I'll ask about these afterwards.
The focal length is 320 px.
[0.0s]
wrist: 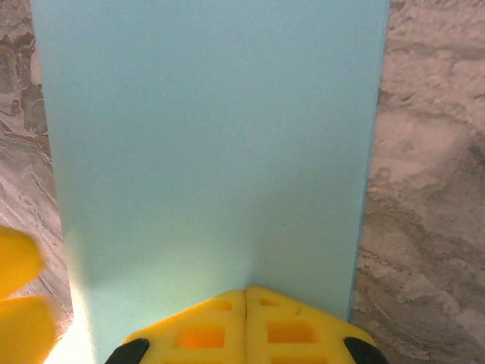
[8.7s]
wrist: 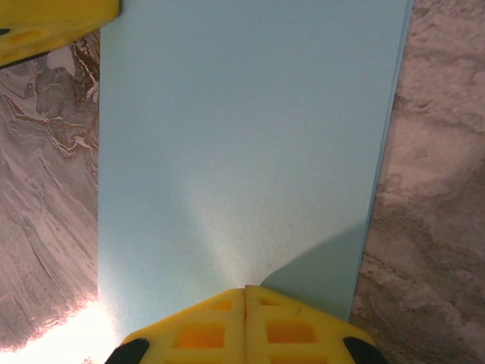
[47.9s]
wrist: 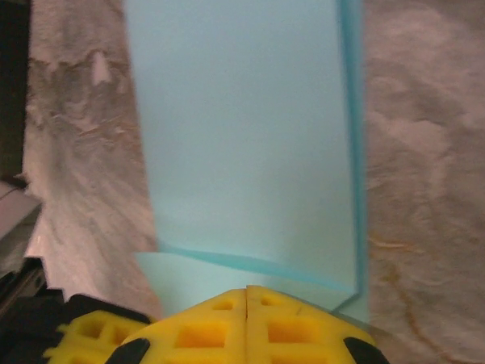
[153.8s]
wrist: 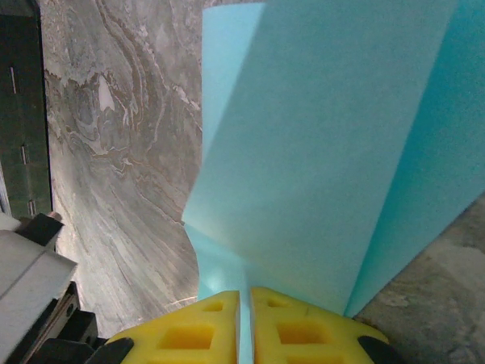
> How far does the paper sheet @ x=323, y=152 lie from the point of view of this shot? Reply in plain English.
Seen from the camera, the paper sheet @ x=323, y=152 lies at a depth of 6.7 centimetres.
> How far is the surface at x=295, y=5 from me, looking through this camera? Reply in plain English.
From the lens, the surface at x=295, y=5 is about 6.6 centimetres away.
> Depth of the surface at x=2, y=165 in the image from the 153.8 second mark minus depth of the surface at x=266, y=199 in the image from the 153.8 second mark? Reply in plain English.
Along the viewing axis, the surface at x=2, y=165 in the image from the 153.8 second mark lies beyond the surface at x=266, y=199 in the image from the 153.8 second mark by 21.2 centimetres.
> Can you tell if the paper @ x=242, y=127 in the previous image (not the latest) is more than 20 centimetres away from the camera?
No
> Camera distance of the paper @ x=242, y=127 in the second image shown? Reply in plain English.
From the lens, the paper @ x=242, y=127 in the second image shown is about 8.5 centimetres away.
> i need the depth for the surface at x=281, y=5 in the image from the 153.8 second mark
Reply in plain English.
The surface at x=281, y=5 in the image from the 153.8 second mark lies at roughly 6.9 centimetres from the camera.
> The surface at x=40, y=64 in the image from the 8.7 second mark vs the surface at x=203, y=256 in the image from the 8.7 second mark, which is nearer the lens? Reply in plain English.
Of the surface at x=40, y=64 in the image from the 8.7 second mark and the surface at x=203, y=256 in the image from the 8.7 second mark, the camera is closer to the surface at x=203, y=256 in the image from the 8.7 second mark.
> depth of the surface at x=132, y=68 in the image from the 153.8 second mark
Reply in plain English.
The surface at x=132, y=68 in the image from the 153.8 second mark lies at roughly 13.1 centimetres from the camera.
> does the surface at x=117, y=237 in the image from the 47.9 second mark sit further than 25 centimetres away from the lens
No
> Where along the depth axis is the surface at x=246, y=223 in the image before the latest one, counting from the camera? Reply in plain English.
From where the picture was taken, the surface at x=246, y=223 in the image before the latest one is about 11.0 centimetres away.
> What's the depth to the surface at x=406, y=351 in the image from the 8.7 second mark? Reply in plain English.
The photo places the surface at x=406, y=351 in the image from the 8.7 second mark at a depth of 7.1 centimetres.
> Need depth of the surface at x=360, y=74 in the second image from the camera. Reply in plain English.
Seen from the camera, the surface at x=360, y=74 in the second image lies at a depth of 6.7 centimetres.
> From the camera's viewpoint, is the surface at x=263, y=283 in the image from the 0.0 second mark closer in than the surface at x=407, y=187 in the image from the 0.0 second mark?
No
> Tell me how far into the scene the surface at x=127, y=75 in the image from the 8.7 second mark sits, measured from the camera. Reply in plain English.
The distance between the camera and the surface at x=127, y=75 in the image from the 8.7 second mark comes out to 10.7 centimetres.
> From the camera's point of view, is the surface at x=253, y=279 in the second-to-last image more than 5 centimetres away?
Yes
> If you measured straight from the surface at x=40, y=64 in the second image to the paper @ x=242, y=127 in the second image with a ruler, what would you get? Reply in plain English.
Between the surface at x=40, y=64 in the second image and the paper @ x=242, y=127 in the second image, the distance is 11.0 centimetres.
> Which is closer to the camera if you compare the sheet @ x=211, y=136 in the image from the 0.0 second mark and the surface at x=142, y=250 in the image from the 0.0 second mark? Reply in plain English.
Between the sheet @ x=211, y=136 in the image from the 0.0 second mark and the surface at x=142, y=250 in the image from the 0.0 second mark, the lens is nearest to the sheet @ x=211, y=136 in the image from the 0.0 second mark.
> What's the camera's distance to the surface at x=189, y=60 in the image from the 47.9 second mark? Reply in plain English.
Seen from the camera, the surface at x=189, y=60 in the image from the 47.9 second mark lies at a depth of 12.0 centimetres.
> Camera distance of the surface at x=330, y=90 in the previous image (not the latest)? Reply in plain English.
Seen from the camera, the surface at x=330, y=90 in the previous image (not the latest) lies at a depth of 8.2 centimetres.
